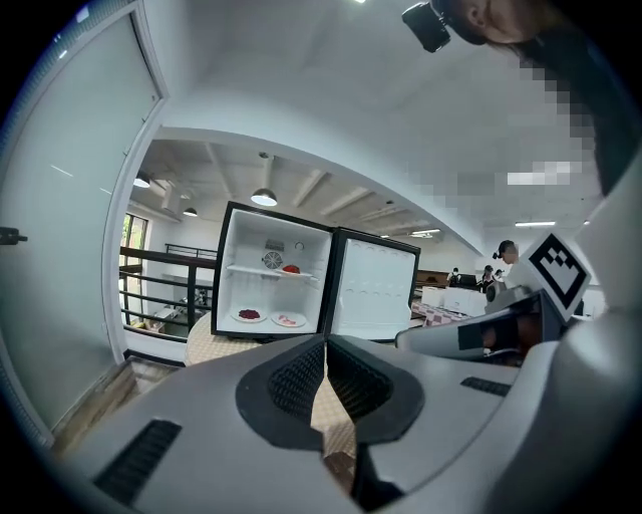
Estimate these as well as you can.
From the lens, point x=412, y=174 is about 203.9 centimetres away.
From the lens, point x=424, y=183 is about 217.9 centimetres away.
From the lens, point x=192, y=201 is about 405.0 centimetres away.
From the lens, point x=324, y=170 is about 159.1 centimetres away.
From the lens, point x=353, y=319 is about 57.2 centimetres away.
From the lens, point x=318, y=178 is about 367.9 centimetres away.
